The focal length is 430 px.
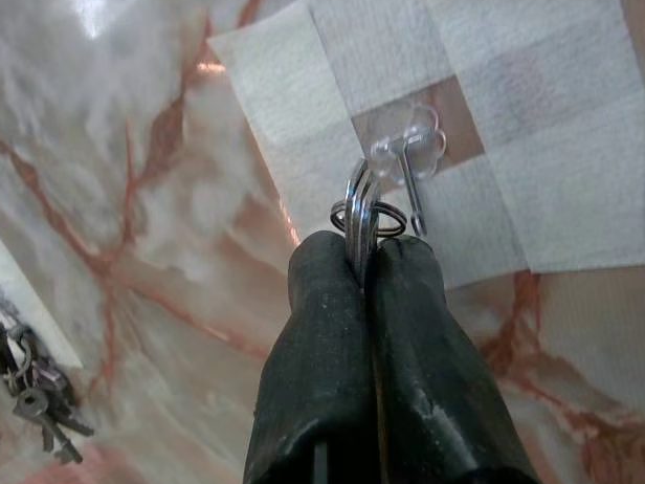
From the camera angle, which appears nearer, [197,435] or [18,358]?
[197,435]

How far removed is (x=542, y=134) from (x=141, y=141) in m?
0.14

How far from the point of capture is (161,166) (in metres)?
0.17

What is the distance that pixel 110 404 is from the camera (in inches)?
10.62

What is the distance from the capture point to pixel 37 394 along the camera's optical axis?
280mm

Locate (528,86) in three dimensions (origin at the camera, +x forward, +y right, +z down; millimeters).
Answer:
(99, 50, -37)

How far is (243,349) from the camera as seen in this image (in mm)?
186

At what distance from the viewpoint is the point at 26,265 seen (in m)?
0.25

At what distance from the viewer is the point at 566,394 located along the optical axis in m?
0.12

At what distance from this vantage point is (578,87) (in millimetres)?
94

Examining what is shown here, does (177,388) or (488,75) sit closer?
(488,75)

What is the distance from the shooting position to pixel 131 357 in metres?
0.23

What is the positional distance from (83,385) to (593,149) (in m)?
0.31

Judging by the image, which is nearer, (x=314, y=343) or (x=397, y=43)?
(x=314, y=343)

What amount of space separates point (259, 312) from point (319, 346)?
11.3 cm

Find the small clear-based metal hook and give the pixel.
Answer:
[412,171]

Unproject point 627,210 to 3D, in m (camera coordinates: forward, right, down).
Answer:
(0.099, 0.074, -0.008)

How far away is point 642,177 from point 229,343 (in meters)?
0.16
